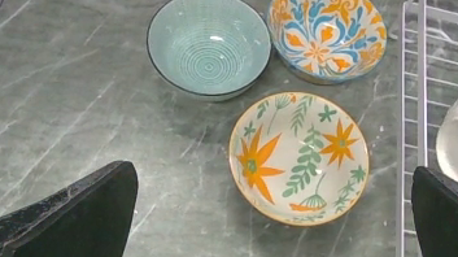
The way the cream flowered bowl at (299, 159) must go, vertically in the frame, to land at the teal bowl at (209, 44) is up.
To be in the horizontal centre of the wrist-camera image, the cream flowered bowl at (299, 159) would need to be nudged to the left.
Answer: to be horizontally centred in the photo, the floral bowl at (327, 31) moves left.
